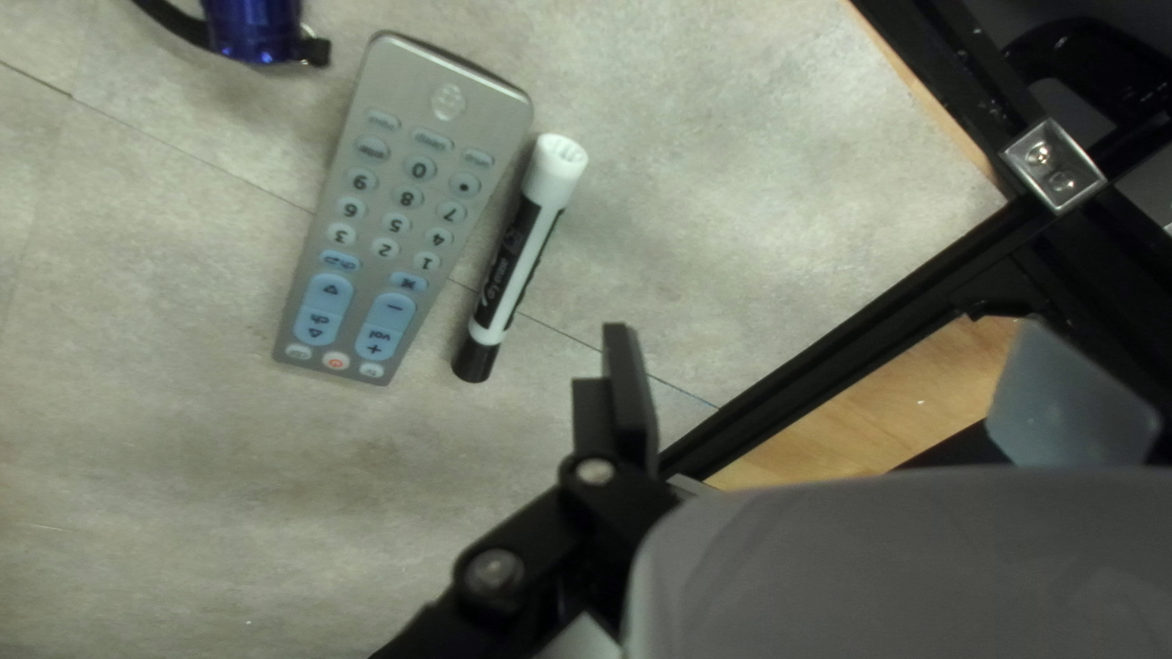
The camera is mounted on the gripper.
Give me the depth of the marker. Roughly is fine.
Estimated at 216 mm.
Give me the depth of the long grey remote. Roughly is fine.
Estimated at 189 mm.
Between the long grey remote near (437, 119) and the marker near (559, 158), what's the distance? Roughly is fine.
Looks like 44 mm.
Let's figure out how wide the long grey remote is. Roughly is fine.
Looks like 47 mm.
